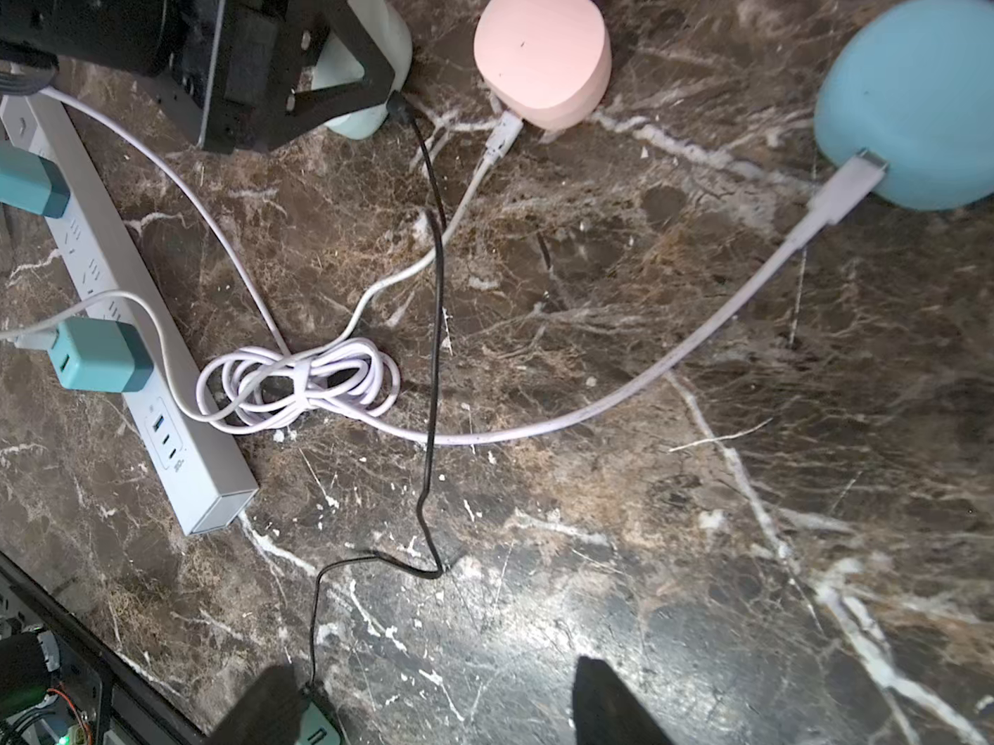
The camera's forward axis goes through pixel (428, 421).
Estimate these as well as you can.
- Give the 3D coordinates of the power strip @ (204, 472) relative to the camera origin, in centimeters, with the axis convention x right, y up, z backward.
= -14.0, -3.1, -28.9
- If the gripper's fingertips are the origin and the axes are the camera's (x right, y up, z backward), what are the teal adapter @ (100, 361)'s coordinates in centimeters?
= -20.2, 8.3, -19.0
